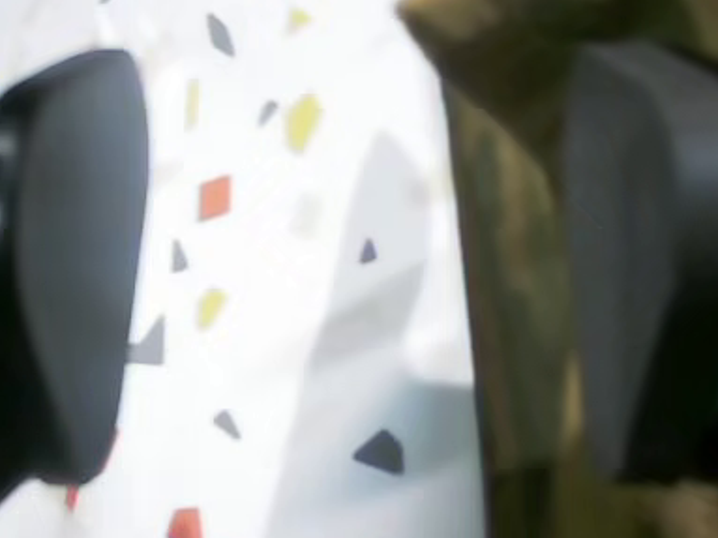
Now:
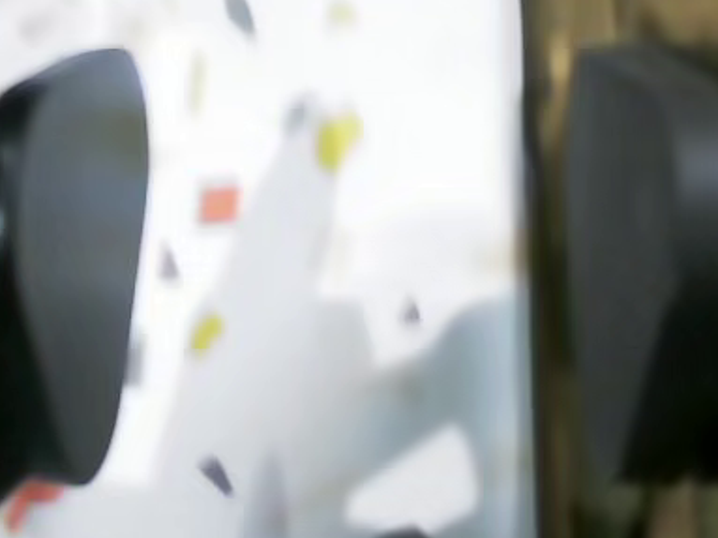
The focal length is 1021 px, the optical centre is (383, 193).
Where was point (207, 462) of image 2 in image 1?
[219, 415]
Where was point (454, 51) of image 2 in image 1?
[382, 26]
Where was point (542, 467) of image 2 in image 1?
[473, 350]
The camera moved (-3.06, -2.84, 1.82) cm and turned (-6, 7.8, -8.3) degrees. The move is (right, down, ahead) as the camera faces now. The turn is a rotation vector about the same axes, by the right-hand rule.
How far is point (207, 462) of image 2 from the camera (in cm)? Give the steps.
Match in image 1: (219, 415)
Lens distortion: small
Corrected for the turn = (219, 415) rotated by (6, -7.8, 8.3) degrees = (53, 274)
Shift in y = 274 - 462 = -188 px
Pixels from centre = 274 - 193 = 81 px
Depth = (focal length · move down - pixels from centre · move ahead) / shift = (1021 · (-2.84) - 81 · 1.82) / (-188) = (-2899.64 - 147.42) / (-188) = -3047.06 / (-188) = 16.2 cm
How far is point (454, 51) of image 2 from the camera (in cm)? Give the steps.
Match in image 1: (382, 26)
Lens distortion: small
Corrected for the turn = (382, 26) rotated by (6, -7.8, 8.3) degrees = (274, -96)
Shift in x = 274 - 454 = -180 px
Pixels from centre = 274 - 383 = -109 px
Depth = (focal length · move right - pixels from centre · move ahead) / shift = (1021 · (-3.06) - (-109) · 1.82) / (-180) = (-3124.26 - (-198.38)) / (-180) = -2925.88 / (-180) = 16.3 cm
